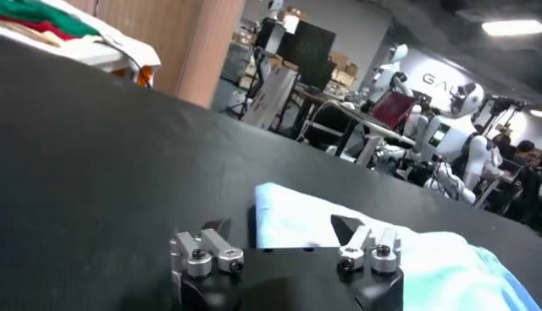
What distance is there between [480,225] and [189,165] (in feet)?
2.003

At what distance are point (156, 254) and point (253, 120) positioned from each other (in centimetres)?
261.8

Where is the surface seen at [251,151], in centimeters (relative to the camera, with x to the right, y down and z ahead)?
(-3.1, -0.7, 43.1)

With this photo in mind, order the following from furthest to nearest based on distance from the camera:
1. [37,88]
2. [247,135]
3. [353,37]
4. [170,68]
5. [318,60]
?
[353,37]
[318,60]
[170,68]
[247,135]
[37,88]

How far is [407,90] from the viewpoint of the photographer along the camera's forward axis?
2.684 m

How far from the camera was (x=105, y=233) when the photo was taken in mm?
189

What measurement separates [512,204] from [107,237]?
10.950ft

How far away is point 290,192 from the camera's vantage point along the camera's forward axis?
304 millimetres

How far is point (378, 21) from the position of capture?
6.057 metres

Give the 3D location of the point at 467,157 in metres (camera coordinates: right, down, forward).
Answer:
(1.254, 0.010, 1.757)

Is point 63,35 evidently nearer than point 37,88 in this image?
No

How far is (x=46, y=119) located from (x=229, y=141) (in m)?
0.225

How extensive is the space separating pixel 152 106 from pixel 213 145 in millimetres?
128

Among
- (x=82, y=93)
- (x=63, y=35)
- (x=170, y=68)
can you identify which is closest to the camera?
(x=82, y=93)

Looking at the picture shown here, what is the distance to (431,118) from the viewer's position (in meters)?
1.983

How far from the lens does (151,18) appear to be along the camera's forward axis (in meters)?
1.527

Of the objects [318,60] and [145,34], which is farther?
[318,60]

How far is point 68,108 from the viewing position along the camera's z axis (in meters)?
0.324

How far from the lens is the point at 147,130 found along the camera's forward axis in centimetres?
35.6

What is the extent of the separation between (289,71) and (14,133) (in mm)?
2278

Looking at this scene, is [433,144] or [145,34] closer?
[145,34]

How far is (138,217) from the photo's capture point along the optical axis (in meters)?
0.215

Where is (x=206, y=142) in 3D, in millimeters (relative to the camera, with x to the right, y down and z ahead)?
(-93, -20, 397)
